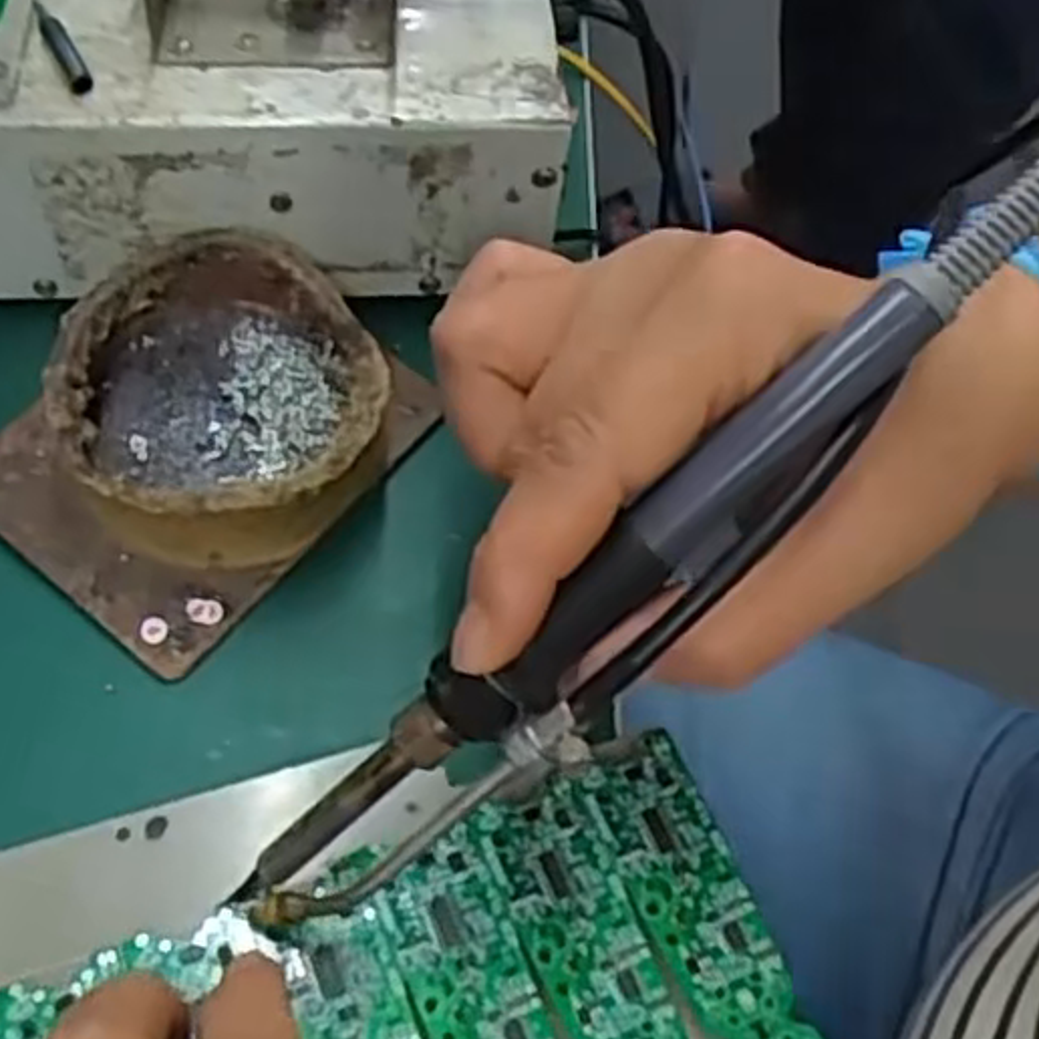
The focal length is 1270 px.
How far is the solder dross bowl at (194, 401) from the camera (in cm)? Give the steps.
Edges: (42, 398), (391, 398)
Actual size ~ 9.1 cm
Size in the image = 391 - 42 = 349 px
Depth = focal length * actual size / size in the image = 1270 * 9.1 / 349 = 33.1 cm
